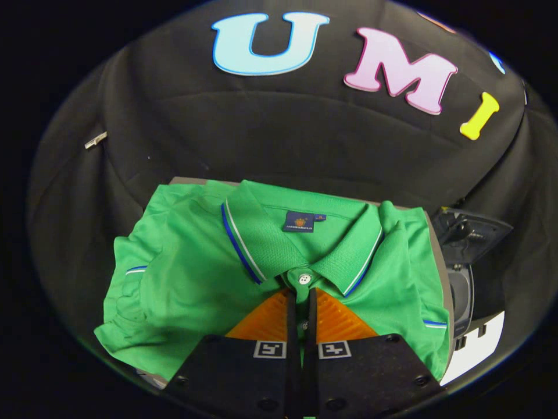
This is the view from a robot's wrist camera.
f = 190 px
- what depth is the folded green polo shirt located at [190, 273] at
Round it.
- Relative to the camera, the folded green polo shirt located at [190, 273] sits at a depth of 16 centimeters.
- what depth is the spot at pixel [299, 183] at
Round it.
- Relative to the camera, the spot at pixel [299, 183] sits at a depth of 73 centimeters.
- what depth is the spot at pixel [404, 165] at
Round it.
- Relative to the camera, the spot at pixel [404, 165] sits at a depth of 59 centimeters.
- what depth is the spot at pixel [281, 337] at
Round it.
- Relative to the camera, the spot at pixel [281, 337] sits at a depth of 7 centimeters.
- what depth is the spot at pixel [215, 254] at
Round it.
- Relative to the camera, the spot at pixel [215, 254] sits at a depth of 17 centimeters.
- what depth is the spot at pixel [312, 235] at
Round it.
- Relative to the camera, the spot at pixel [312, 235] sits at a depth of 19 centimeters.
